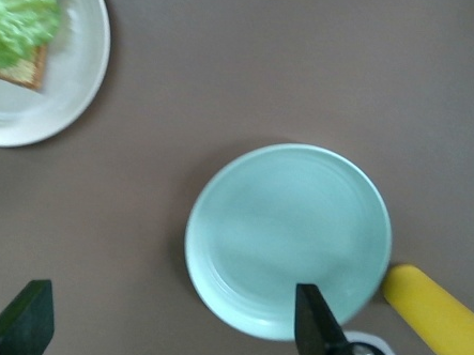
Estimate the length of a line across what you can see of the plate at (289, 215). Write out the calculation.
Physical size ≈ 19.7 cm
Opposite edges: (190, 272), (385, 208)
Size in the image = √((385 - 190)² + (272 - 208)²) = 205 px
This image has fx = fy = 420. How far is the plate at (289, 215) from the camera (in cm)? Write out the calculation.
Depth = focal length × physical size / size in the image = 420 × 19.7 / 205 = 40.4 cm
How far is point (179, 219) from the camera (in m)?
0.42
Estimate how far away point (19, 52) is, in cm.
34.8
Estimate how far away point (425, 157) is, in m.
0.41
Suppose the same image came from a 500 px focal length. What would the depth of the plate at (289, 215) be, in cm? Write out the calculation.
Depth = focal length × physical size / size in the image = 500 × 19.7 / 205 = 48.0 cm
